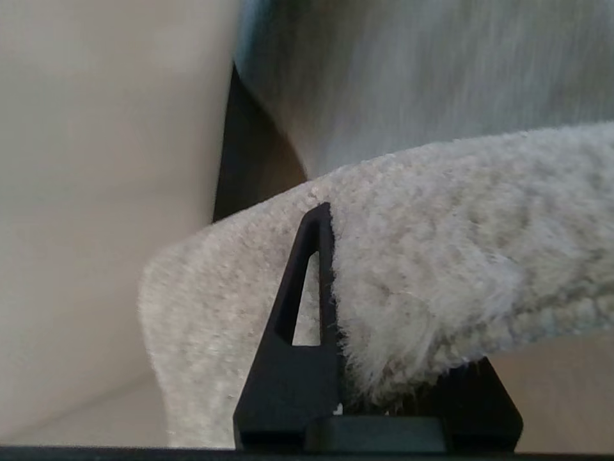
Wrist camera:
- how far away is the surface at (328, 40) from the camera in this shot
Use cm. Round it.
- around 46cm
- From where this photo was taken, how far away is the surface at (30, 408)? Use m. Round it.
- around 0.54m
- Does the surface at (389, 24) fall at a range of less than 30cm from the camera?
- no
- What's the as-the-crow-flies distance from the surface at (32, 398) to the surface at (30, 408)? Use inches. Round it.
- around 1in
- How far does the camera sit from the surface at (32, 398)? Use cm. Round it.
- around 52cm
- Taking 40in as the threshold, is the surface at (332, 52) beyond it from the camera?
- no
